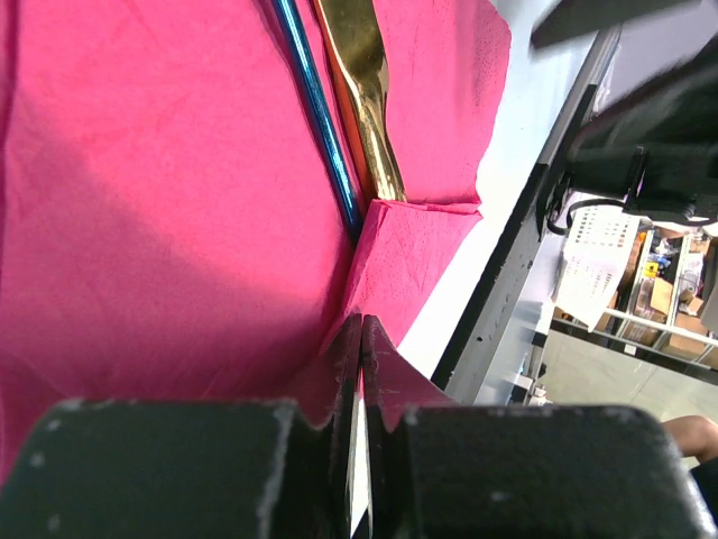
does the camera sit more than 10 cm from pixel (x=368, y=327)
yep
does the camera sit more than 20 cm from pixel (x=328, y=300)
nope
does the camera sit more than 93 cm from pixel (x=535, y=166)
nope
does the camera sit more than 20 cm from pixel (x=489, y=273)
yep
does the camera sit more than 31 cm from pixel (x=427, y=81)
nope
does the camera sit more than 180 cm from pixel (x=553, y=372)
yep
